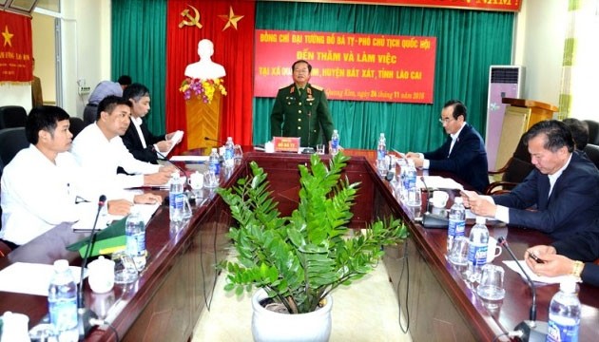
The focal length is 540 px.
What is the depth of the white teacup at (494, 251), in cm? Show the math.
Endpoints: (492, 236), (489, 262)
Real size: about 8.7 cm
Apparent size = sqrt((492 - 489)^2 + (262 - 236)^2) = 26 px
Depth = focal length * real size / apparent size = 540 * 8.7 / 26 = 180.7 cm
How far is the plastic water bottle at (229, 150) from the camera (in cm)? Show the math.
Endpoints: (229, 136), (228, 167)
Real size: about 20.7 cm
Apparent size = sqrt((229 - 228)^2 + (167 - 136)^2) = 31 px
Depth = focal length * real size / apparent size = 540 * 20.7 / 31 = 360.6 cm
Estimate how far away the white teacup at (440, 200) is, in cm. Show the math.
Endpoints: (429, 199), (448, 199)
Real size: about 8.7 cm
Apparent size = 448 - 429 = 19 px
Depth = focal length * real size / apparent size = 540 * 8.7 / 19 = 247.3 cm
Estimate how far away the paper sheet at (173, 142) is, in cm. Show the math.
Endpoints: (157, 153), (183, 131)
Real size: about 24.3 cm
Apparent size = sqrt((183 - 157)^2 + (153 - 131)^2) = 34 px
Depth = focal length * real size / apparent size = 540 * 24.3 / 34 = 385.9 cm
